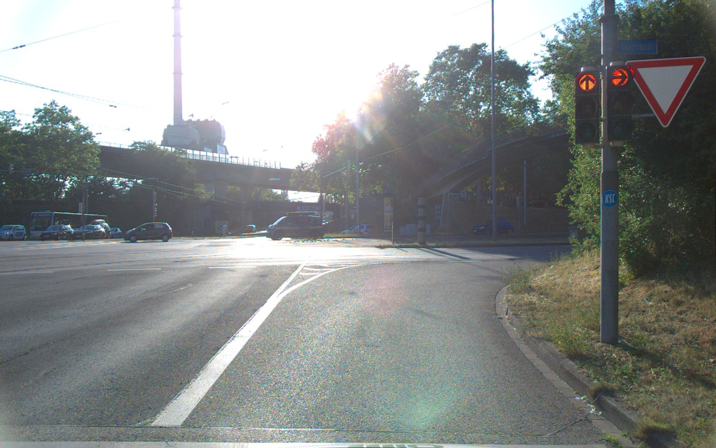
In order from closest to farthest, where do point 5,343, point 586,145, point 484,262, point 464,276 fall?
point 586,145 → point 5,343 → point 464,276 → point 484,262

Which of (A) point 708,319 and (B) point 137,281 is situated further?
(B) point 137,281

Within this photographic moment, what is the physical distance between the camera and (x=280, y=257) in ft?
76.5

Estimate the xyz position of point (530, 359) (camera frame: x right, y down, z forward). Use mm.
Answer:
(1891, 1500, 6822)

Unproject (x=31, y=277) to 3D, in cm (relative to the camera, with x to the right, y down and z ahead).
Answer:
(-878, 144, 1589)

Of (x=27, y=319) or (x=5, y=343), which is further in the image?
(x=27, y=319)

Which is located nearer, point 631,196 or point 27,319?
point 27,319

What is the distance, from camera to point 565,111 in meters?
11.9

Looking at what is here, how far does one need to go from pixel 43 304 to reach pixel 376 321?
6143 mm

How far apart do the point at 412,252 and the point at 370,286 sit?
45.0 ft

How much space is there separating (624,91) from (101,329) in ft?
24.3

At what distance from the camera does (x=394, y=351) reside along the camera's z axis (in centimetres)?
714

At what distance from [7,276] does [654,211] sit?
51.9 feet

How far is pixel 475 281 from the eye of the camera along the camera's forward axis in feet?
50.4

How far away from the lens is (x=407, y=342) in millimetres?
7663

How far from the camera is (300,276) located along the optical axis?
16.2 meters

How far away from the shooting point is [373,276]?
16300mm

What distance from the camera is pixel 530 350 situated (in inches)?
290

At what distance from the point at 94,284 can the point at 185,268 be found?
14.6 feet

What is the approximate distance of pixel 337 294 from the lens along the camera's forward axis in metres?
12.4

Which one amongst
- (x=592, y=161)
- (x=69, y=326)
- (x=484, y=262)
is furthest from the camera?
(x=484, y=262)

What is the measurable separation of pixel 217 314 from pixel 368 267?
9511mm

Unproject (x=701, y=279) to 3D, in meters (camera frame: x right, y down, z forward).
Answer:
(5.07, 0.84, 9.03)
